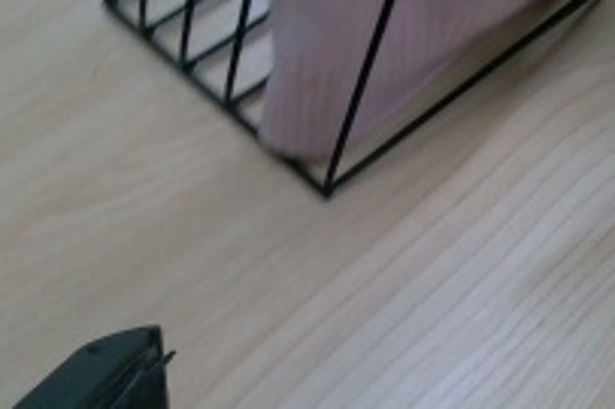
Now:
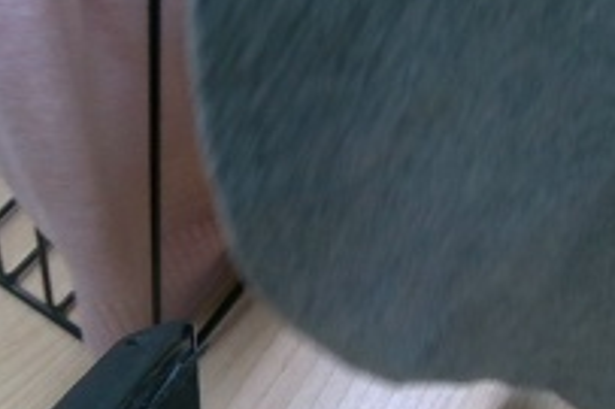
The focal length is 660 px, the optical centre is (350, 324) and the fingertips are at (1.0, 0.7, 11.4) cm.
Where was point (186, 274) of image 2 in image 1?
[405, 63]
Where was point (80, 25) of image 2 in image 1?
out of view
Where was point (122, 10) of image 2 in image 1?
out of view
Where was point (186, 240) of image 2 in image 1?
[414, 26]
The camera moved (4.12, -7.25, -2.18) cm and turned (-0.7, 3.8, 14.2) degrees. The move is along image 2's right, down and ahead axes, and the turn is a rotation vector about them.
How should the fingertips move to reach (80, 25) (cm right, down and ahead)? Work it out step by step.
In image 1: out of view, so can't triangulate
Estimated depth: about 16.5 cm
Right of the camera = (x - centre x) * depth / focal length = (80 - 350) * 16.5 / 660 = -6.8 cm
Down from the camera = (y - centre y) * depth / focal length = (25 - 324) * 16.5 / 660 = -7.5 cm
From the fingertips = (right, down, depth) - fingertips = (-6.8, -7.5, 16.5) - (1.0, 0.7, 11.4) = (-7.8, -8.2, 5.1) cm
Would the fingertips close on that exact spot? no
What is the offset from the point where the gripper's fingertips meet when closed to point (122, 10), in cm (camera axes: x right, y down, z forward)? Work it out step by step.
In image 1: out of view, so can't triangulate
Estimated depth: about 17.0 cm
Right of the camera = (x - centre x) * depth / focal length = (122 - 350) * 17.0 / 660 = -5.9 cm
Down from the camera = (y - centre y) * depth / focal length = (10 - 324) * 17.0 / 660 = -8.1 cm
From the fingertips = (right, down, depth) - fingertips = (-5.9, -8.1, 17.0) - (1.0, 0.7, 11.4) = (-6.9, -8.8, 5.6) cm
Would the fingertips close on that exact spot? no
